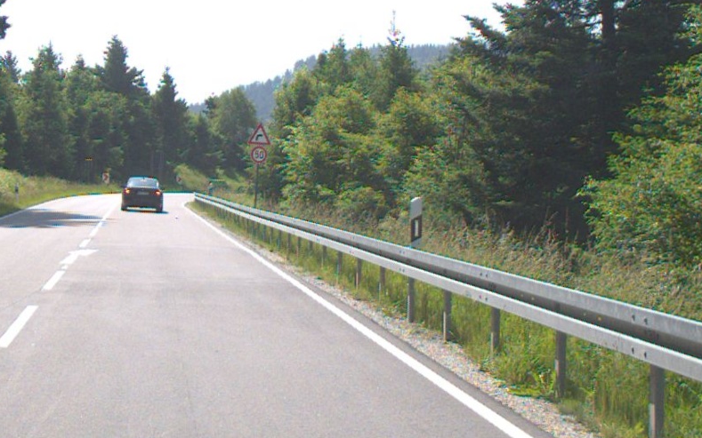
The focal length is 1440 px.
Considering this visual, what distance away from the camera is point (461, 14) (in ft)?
120

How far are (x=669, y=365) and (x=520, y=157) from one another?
28.0 metres

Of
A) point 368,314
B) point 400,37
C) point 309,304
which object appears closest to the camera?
point 368,314

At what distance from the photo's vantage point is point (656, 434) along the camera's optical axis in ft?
30.1

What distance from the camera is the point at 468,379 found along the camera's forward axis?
11279mm

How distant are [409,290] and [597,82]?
18324 mm

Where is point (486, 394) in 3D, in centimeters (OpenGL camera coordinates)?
(95, -120, -1050)

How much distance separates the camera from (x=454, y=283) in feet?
47.0

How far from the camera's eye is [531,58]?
35.7 m

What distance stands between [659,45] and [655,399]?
2709 centimetres

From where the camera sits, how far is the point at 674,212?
21.2 metres

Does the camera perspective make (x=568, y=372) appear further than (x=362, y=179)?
No

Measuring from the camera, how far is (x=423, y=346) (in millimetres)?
13612

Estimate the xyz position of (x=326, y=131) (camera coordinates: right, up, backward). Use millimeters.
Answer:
(-1016, 3433, -59704)

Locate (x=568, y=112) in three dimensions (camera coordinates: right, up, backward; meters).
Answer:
(5.10, 2.41, -34.78)

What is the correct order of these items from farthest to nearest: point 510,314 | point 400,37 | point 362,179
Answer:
1. point 400,37
2. point 362,179
3. point 510,314

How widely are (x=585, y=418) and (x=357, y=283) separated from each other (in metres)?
9.94

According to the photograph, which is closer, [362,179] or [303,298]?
[303,298]

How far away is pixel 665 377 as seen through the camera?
8.96 m

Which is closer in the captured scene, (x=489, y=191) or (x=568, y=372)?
(x=568, y=372)

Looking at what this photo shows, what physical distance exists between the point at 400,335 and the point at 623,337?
5143 millimetres

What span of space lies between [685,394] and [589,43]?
2807cm

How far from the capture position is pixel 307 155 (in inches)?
2349
